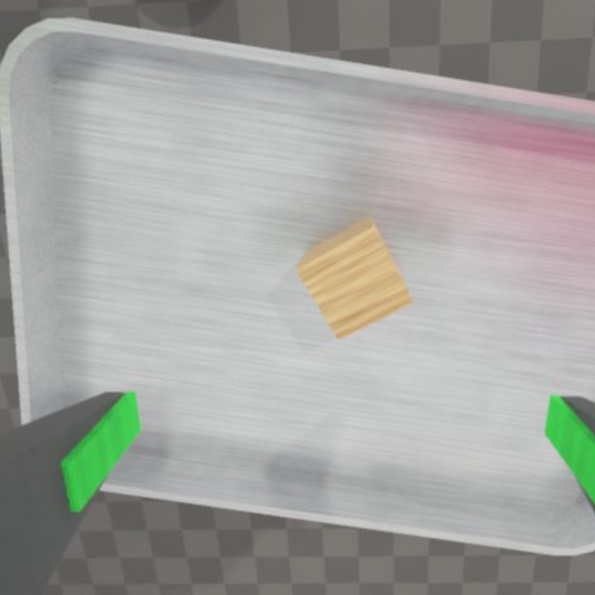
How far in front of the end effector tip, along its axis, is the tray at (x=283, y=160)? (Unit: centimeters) Something like 12 cm.
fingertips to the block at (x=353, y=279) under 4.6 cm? nope
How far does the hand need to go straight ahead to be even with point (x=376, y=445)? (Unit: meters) About 0.12 m along the axis.
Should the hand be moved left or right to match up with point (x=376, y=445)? Should be right.
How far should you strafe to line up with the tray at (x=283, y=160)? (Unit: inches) For the tray at (x=283, y=160): 1 in left.
